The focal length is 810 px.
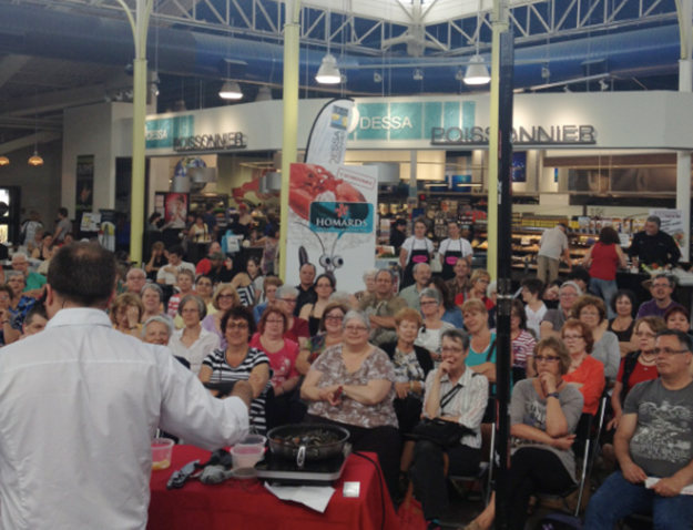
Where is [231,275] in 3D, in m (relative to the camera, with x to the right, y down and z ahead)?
(-1.45, 0.13, 10.14)

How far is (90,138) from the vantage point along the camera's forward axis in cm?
1934

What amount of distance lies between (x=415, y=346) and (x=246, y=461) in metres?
2.56

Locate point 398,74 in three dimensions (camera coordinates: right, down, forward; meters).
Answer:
(1.07, -3.91, 16.58)

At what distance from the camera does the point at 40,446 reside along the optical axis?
2072 millimetres

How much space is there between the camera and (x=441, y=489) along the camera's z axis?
419 cm

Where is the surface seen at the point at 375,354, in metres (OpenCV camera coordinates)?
(0.17, 0.51, 4.64)

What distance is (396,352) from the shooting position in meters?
5.33

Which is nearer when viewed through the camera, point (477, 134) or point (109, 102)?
point (477, 134)

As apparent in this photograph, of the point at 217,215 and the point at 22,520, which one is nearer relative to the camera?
the point at 22,520

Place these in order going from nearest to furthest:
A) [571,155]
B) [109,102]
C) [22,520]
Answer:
[22,520], [571,155], [109,102]

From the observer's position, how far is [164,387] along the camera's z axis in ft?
7.09

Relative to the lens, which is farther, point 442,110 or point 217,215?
point 217,215

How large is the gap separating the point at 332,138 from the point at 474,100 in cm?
449

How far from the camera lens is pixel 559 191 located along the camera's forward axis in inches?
608

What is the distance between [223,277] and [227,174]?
41.4ft

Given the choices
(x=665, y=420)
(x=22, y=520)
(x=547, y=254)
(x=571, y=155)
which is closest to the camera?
(x=22, y=520)

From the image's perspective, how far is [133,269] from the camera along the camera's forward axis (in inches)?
301

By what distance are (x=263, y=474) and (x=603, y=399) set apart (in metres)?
2.78

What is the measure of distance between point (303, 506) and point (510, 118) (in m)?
1.42

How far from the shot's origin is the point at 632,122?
1204 centimetres

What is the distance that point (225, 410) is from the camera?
2266 millimetres

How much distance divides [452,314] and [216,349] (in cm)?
222
